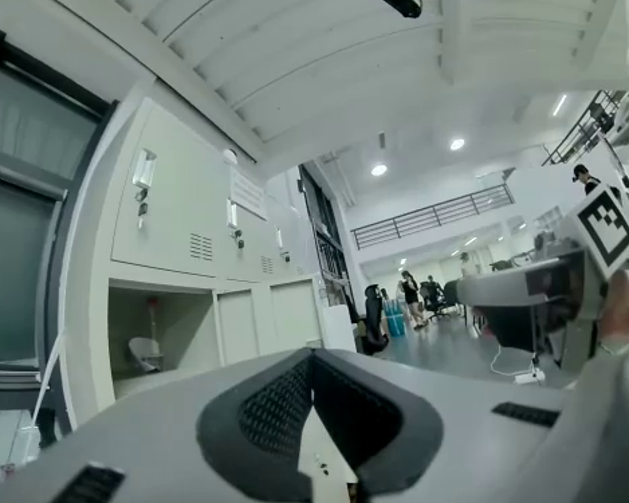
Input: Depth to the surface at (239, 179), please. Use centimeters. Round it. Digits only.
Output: 69
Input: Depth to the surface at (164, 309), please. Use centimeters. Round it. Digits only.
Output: 54
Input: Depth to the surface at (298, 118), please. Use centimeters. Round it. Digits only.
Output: 164
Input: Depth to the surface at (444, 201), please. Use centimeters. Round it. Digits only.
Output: 573
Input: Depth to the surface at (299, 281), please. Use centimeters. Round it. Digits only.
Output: 47
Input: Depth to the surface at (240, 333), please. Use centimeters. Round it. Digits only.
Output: 44
